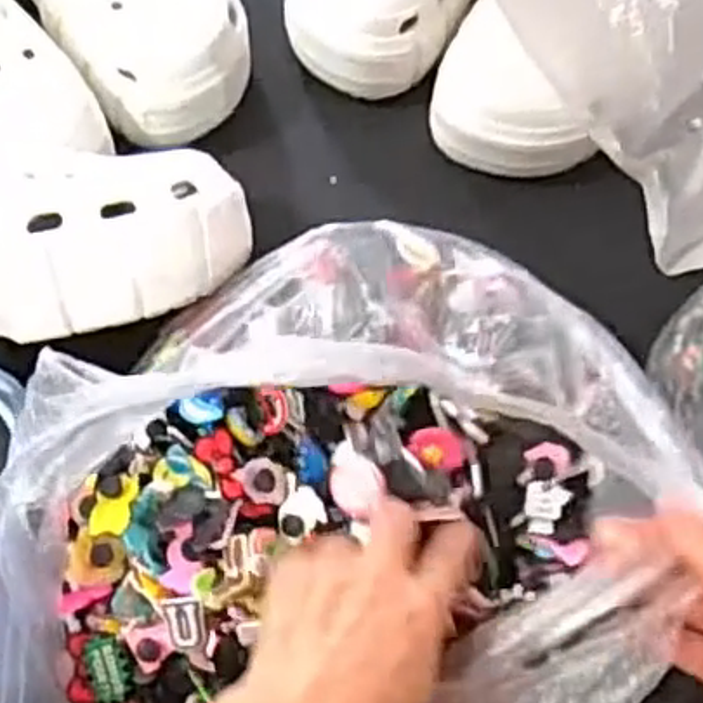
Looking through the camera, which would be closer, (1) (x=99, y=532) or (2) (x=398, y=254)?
(1) (x=99, y=532)

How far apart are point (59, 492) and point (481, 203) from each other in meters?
0.369

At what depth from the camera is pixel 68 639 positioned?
472 millimetres

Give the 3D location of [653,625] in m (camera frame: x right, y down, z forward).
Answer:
(0.120, 0.112, 0.435)

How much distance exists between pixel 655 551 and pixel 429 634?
0.331ft

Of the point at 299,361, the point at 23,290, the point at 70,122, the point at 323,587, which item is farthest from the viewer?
the point at 70,122

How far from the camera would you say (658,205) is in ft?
2.131

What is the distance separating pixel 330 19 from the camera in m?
0.675

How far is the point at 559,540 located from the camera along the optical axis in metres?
0.499

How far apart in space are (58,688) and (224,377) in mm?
169

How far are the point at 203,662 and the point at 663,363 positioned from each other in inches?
11.93

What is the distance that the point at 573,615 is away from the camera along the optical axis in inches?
17.51

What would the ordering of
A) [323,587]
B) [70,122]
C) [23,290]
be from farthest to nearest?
1. [70,122]
2. [23,290]
3. [323,587]

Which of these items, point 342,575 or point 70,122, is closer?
point 342,575

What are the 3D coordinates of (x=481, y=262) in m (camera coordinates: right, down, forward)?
(0.062, -0.042, 0.530)

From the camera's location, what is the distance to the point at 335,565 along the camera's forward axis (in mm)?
423

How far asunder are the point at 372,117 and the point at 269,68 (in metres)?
0.077

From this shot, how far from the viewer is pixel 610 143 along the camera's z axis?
25.07 inches

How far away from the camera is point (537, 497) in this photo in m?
0.501

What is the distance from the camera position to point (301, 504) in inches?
19.41

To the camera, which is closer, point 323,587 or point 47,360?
point 323,587

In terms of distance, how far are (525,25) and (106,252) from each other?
258 millimetres

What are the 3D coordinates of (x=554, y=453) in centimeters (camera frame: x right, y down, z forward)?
(9.3, 4.9, 50.4)
